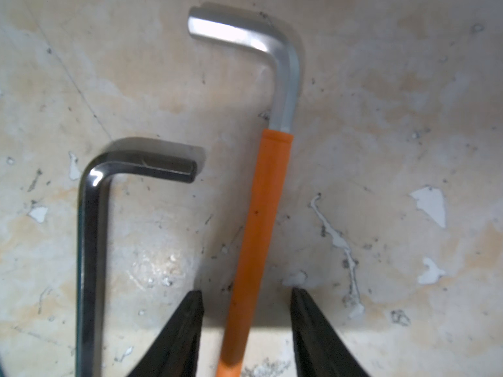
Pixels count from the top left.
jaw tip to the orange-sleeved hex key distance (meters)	0.101
